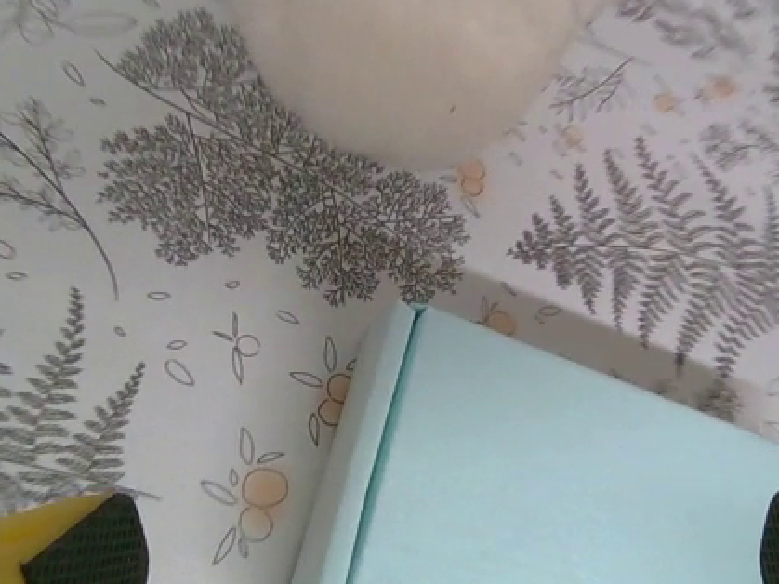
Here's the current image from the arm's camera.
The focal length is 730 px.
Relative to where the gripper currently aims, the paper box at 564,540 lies 31 mm right and 80 mm down.
